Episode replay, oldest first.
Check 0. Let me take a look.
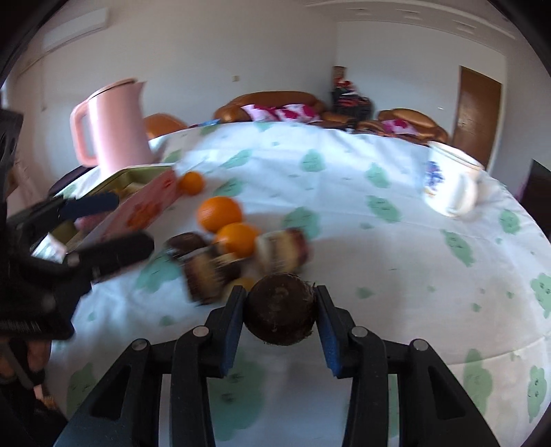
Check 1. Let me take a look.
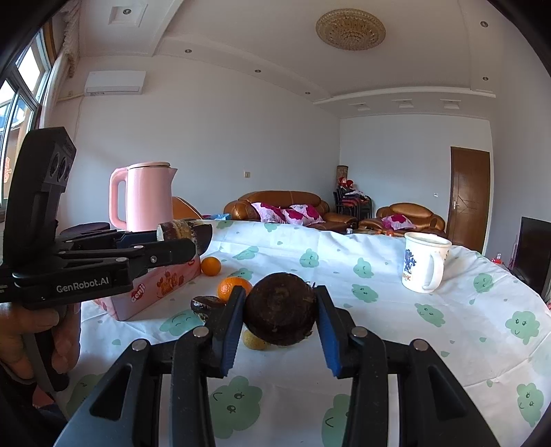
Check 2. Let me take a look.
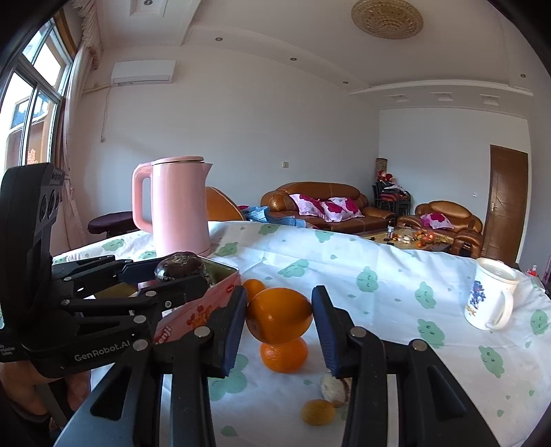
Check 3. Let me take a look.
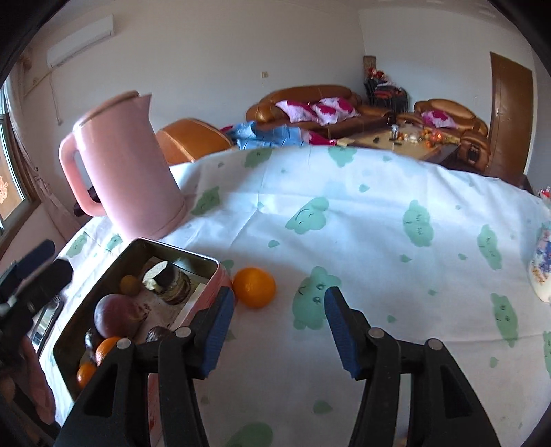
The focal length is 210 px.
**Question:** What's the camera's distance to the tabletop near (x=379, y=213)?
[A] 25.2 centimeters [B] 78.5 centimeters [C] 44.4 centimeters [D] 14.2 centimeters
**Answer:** [A]

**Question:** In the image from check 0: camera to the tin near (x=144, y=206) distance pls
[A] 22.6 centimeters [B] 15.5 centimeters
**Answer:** [A]

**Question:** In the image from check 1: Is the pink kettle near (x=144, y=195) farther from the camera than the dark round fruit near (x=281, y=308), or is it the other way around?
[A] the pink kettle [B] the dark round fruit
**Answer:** [A]

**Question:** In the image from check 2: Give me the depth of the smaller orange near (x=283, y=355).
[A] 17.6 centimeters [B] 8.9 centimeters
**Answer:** [A]

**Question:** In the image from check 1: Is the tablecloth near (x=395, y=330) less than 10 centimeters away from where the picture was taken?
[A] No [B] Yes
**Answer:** [A]

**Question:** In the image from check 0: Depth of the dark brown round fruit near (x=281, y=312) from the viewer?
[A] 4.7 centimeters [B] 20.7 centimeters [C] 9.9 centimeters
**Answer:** [C]

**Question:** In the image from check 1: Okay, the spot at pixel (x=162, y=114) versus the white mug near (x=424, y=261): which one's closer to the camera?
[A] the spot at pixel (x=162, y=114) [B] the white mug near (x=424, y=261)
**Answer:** [B]

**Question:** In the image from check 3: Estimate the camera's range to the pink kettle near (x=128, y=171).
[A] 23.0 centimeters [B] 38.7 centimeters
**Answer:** [A]

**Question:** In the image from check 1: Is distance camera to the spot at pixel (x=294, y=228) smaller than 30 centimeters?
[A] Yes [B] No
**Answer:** [B]

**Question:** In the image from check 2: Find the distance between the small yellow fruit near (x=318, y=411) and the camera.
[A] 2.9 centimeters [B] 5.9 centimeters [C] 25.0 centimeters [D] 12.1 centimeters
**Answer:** [D]

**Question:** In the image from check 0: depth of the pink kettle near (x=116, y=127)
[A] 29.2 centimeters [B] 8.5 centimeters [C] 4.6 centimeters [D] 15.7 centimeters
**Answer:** [A]

